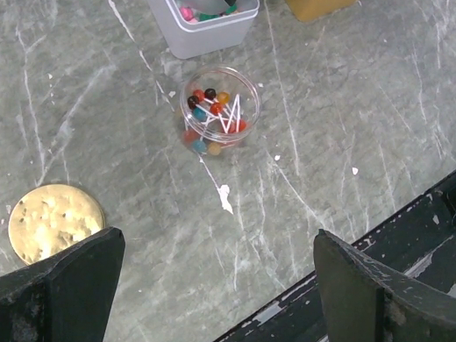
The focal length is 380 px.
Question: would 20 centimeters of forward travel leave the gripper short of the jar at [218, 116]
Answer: yep

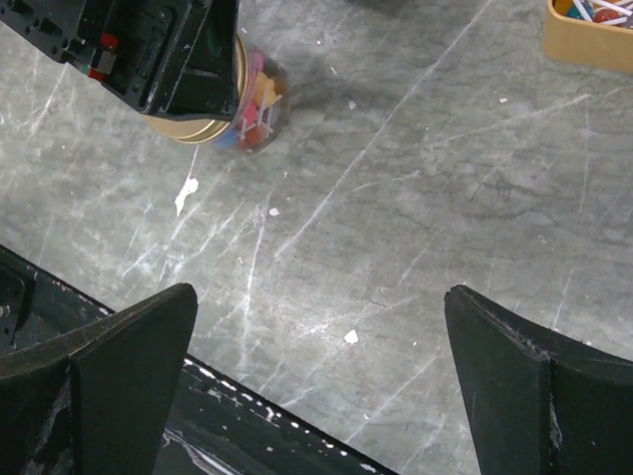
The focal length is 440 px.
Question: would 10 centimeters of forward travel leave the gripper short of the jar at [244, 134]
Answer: yep

